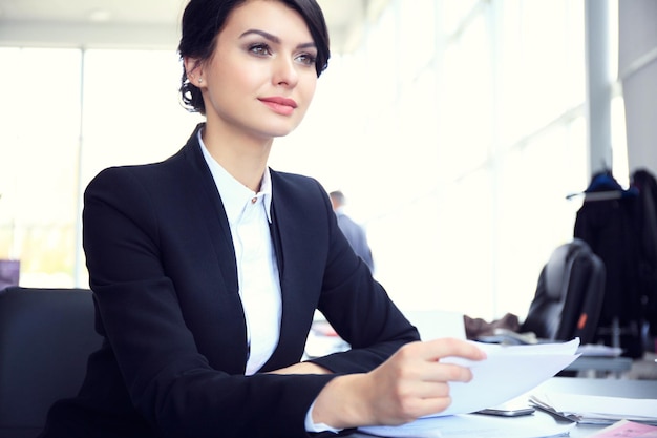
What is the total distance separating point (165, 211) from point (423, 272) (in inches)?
363

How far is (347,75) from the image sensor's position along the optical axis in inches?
571

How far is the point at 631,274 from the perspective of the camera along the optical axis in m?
4.86

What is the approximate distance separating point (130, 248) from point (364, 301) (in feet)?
1.60

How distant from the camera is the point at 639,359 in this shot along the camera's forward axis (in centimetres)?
468

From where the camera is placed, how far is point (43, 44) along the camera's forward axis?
1358 centimetres

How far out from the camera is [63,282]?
1359cm

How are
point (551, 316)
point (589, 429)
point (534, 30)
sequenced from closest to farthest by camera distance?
point (589, 429)
point (551, 316)
point (534, 30)

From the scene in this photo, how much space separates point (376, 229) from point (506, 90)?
5620 mm

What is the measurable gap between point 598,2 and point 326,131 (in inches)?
323

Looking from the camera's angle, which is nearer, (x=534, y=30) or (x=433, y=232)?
(x=534, y=30)

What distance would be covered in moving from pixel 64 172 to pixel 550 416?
13.3m

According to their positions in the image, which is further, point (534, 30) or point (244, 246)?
point (534, 30)

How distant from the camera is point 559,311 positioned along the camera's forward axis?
3016 millimetres

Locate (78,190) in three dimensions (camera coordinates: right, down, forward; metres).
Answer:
(-4.07, -0.46, 13.63)

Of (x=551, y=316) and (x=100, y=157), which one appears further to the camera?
(x=100, y=157)

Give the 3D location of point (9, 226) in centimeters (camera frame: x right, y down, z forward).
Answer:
(-506, 12, 1332)

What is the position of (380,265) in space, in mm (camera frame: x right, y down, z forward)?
(786, 699, 12695)

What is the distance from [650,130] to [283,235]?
183 inches

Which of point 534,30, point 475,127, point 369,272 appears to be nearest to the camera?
point 369,272

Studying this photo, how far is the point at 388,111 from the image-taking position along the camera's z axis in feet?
39.8

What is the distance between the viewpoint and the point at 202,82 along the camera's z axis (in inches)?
54.7

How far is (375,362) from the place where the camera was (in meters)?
1.31
